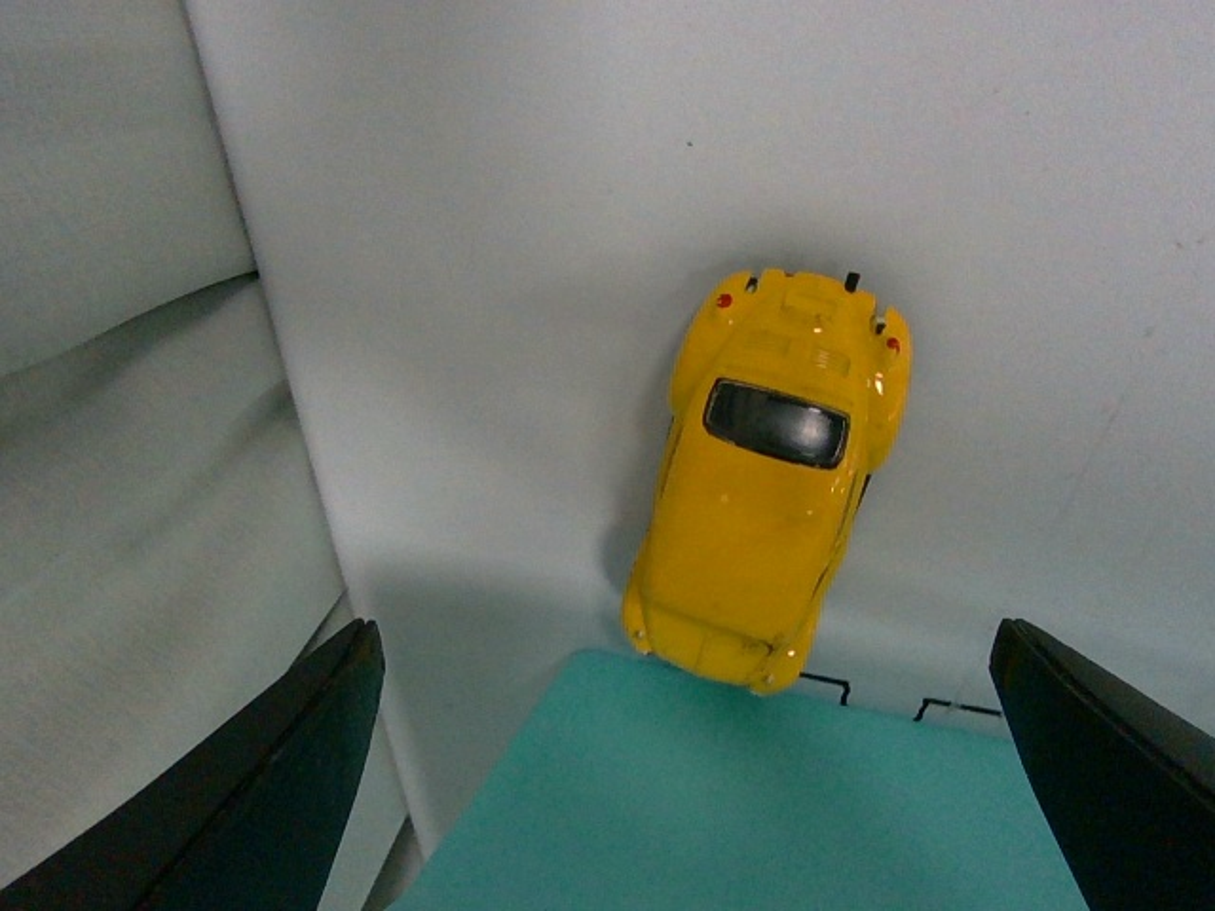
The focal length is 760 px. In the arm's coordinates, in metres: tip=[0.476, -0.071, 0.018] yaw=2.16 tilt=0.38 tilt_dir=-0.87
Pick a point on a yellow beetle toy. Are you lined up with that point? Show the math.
Yellow beetle toy: pixel (769, 484)
Spot straight below the gripper: (752, 451)
Error right in the image ~ 0.005 m
Error up in the image ~ -0.006 m
Image right, in the arm's axes = (cos(yaw), sin(yaw)) = (cos(2.16), sin(2.16)) = (-0.556, 0.831)
Image up, in the arm's axes = (-sin(yaw), cos(yaw)) = (-0.831, -0.556)
Move = error right * image right + error up * image up = 0.005 * (-0.556, 0.831) + (-0.006) * (-0.831, -0.556) = (0.002, 0.007) m
New position = tip + move = (0.476, -0.071) + (0.002, 0.007) = (0.478, -0.064) m
Length of the move = sqrt(0.002**2 + 0.007**2) = 0.007 m
Lined up (within 0.02 m)? 0.007 < 0.02, so yes
